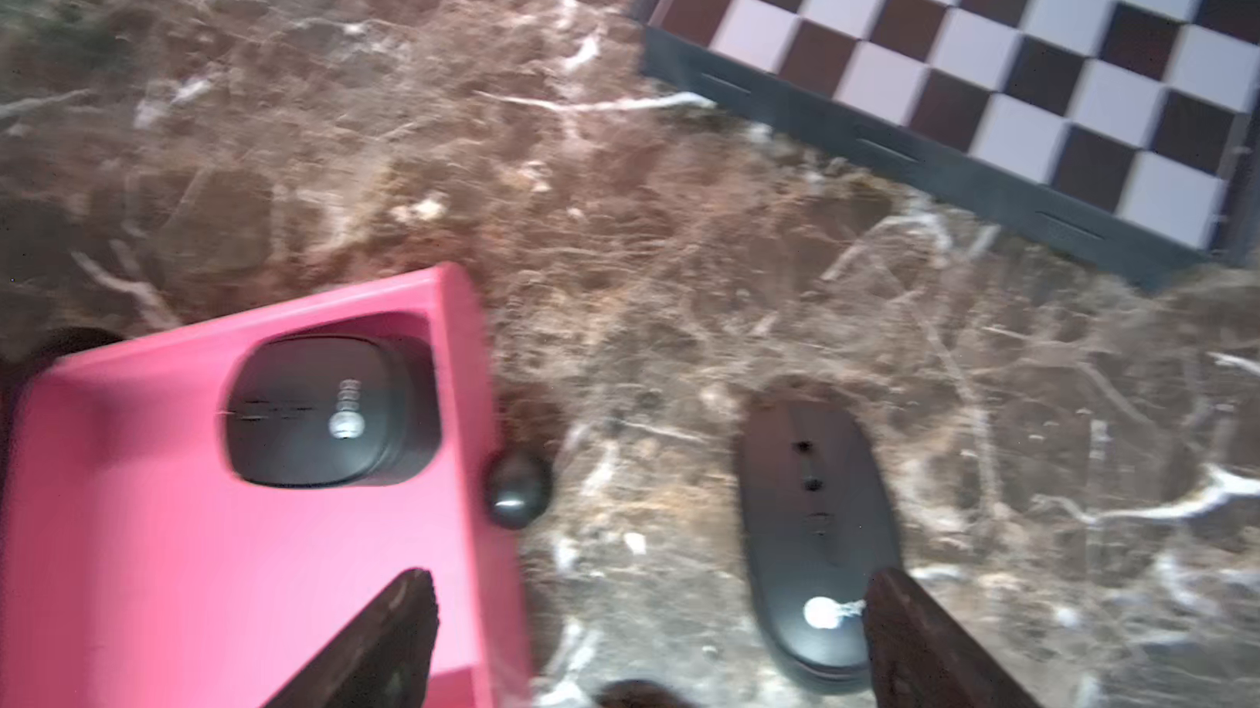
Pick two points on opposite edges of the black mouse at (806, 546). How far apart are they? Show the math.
True size ≈ 5.6 cm
Endpoints: (744, 553), (898, 537)
Size in the image = sqrt((898 - 744)^2 + (553 - 537)^2) = 155 px
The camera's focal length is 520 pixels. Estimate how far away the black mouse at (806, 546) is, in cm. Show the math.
Depth = focal length * true size / size in the image = 520 * 5.6 / 155 = 18.8 cm
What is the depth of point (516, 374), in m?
0.240
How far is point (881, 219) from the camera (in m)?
0.237
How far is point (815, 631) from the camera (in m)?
0.182
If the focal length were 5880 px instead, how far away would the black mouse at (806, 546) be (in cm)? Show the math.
Depth = focal length * true size / size in the image = 5880 * 5.6 / 155 = 212.4 cm
